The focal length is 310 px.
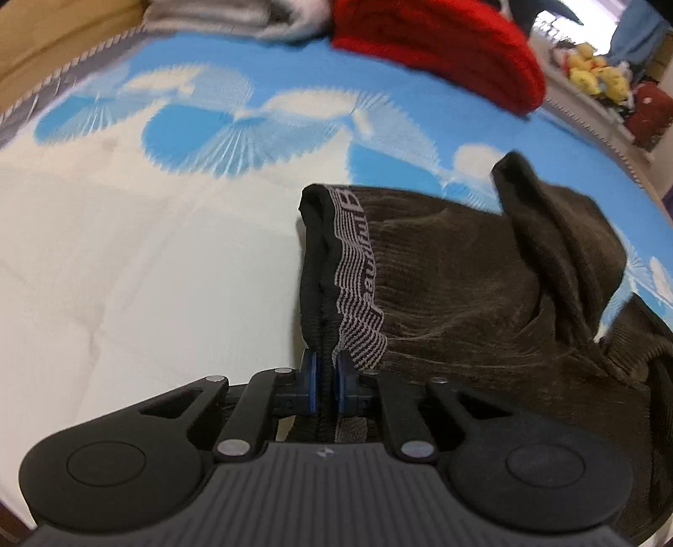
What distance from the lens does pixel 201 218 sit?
0.28 metres

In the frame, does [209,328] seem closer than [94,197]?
Yes

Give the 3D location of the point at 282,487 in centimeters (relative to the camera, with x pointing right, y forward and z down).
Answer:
(-0.9, 4.8, 3.8)

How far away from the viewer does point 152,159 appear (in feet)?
1.04

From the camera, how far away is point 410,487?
0.157 ft

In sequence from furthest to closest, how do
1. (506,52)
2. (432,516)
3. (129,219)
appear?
(506,52)
(129,219)
(432,516)

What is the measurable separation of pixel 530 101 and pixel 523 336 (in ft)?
2.31

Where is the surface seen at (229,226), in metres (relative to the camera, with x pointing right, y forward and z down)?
(-0.094, 0.285, -0.052)

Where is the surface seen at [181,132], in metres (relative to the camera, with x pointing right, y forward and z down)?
(-0.196, 0.350, -0.198)

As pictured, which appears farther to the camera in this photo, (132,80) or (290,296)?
(132,80)

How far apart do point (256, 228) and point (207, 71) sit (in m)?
0.42

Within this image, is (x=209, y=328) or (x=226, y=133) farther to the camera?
(x=226, y=133)

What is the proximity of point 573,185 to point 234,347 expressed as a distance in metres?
0.73

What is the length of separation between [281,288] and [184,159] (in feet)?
0.69

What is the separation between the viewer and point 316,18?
533mm

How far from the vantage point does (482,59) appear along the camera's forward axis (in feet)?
1.75

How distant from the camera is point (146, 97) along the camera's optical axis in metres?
0.39

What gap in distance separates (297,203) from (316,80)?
1.105 feet

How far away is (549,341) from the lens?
24.7cm

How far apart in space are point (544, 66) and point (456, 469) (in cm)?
145.3

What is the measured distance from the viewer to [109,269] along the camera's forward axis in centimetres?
23.7

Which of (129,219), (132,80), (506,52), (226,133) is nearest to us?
(129,219)

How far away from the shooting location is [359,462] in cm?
5.6
